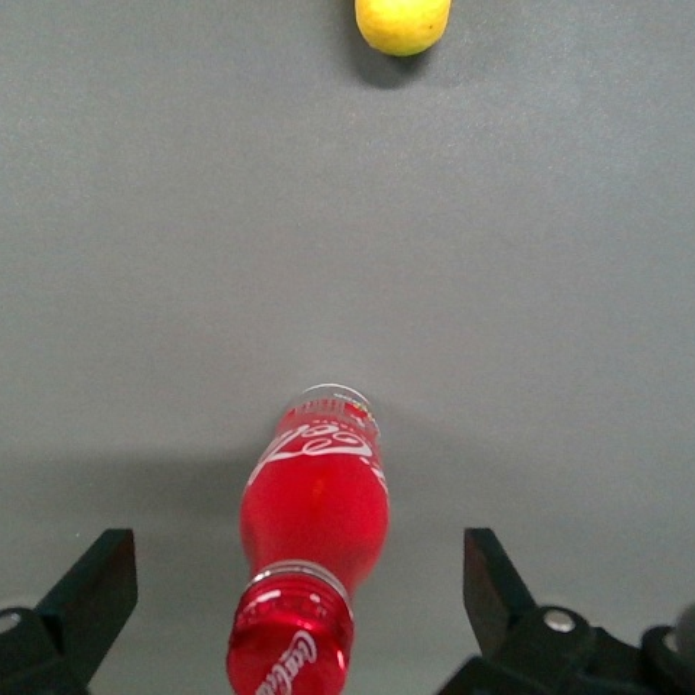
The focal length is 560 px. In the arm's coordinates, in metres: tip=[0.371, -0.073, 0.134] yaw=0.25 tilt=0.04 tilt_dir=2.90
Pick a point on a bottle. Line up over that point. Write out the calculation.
Bottle: pixel (316, 498)
Going straight down, the gripper lands at: (293, 539)
Gap right in the picture ≈ 0.006 m
Gap up in the picture ≈ 0.006 m
Picture right, in the arm's axes = (cos(yaw), sin(yaw)) = (cos(0.25), sin(0.25)) = (0.969, 0.247)
Picture up, in the arm's axes = (-sin(yaw), cos(yaw)) = (-0.247, 0.969)
Move = gap right · picture right + gap up · picture up = 0.006 · (0.969, 0.247) + 0.006 · (-0.247, 0.969) = (0.004, 0.007) m
New position = tip + move = (0.371, -0.073) + (0.004, 0.007) = (0.375, -0.066) m
Length of the move = √(0.004² + 0.007²) = 0.008 m
Already lined up (within 0.02 m)? 0.008 < 0.02, so yes
